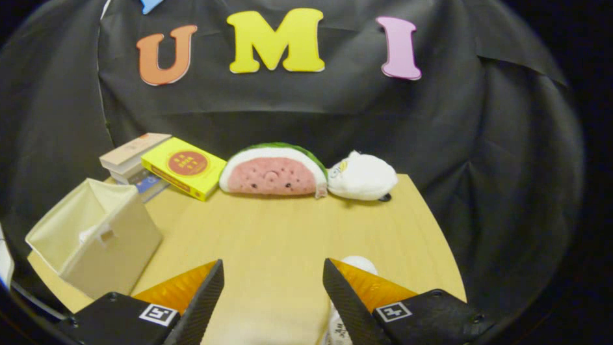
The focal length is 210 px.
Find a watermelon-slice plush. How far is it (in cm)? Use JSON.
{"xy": [275, 168], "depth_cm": 51.7}
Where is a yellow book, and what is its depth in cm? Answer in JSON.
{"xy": [177, 161], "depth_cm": 59.4}
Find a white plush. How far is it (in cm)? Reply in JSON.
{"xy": [362, 176], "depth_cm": 48.8}
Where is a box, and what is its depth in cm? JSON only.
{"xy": [122, 159], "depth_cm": 53.8}
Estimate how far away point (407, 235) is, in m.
0.403
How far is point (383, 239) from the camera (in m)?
0.405
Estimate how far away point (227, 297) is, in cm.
29.2
